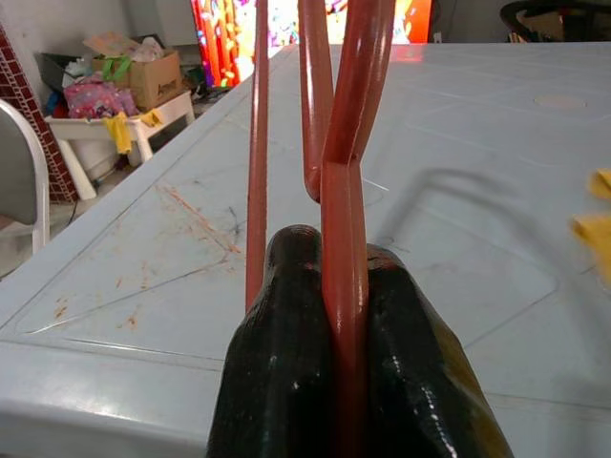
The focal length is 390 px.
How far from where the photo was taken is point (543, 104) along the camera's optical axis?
16.11 inches

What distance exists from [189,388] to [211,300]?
0.048 m

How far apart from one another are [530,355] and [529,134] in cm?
25.8

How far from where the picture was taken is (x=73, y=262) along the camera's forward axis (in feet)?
0.717

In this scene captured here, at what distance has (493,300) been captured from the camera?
176 mm

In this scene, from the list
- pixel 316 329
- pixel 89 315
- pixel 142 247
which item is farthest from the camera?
pixel 142 247

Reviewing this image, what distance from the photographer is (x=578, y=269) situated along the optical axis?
0.622 ft

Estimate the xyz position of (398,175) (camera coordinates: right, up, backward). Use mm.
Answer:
(66, 41, -282)

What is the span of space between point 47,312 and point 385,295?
18.8 centimetres

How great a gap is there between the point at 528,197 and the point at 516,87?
29.4cm

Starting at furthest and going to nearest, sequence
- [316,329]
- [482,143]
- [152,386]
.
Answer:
[482,143]
[152,386]
[316,329]

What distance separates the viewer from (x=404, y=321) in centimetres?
6.1

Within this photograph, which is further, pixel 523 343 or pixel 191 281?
pixel 191 281

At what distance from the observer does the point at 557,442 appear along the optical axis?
0.403 feet

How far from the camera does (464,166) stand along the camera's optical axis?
0.289 meters

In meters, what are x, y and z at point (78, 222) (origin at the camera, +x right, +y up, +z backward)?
(-0.155, 0.006, -0.257)

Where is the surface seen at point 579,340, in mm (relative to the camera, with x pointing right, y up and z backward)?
(110, -44, -155)

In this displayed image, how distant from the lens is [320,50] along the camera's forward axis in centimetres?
10.2

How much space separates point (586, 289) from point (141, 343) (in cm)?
20.4

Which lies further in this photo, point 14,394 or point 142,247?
point 142,247

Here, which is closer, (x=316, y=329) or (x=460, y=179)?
(x=316, y=329)

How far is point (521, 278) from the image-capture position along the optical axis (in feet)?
0.613

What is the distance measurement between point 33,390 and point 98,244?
0.100 m
